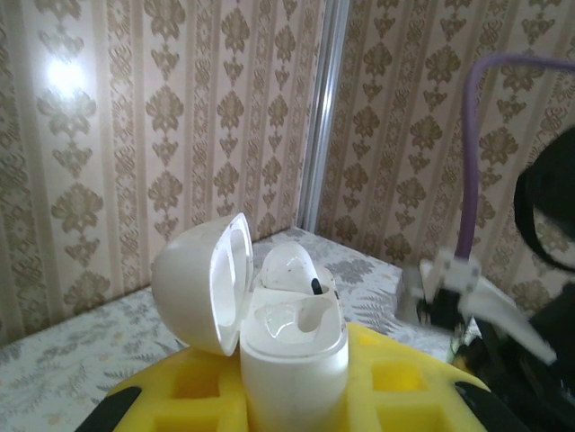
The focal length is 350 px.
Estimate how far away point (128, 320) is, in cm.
51.7
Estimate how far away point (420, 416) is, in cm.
5.8
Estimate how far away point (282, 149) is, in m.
0.820
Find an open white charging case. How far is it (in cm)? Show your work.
Position in the image: (287, 306)
Edges: (188, 230), (339, 403)
Size in the image = √((339 − 188)² + (403 − 230)²) = 230 px
Real size ≈ 4.6 cm
Distance = focal length × real size ÷ size in the image = 350 × 4.6 ÷ 230 = 7.0 cm
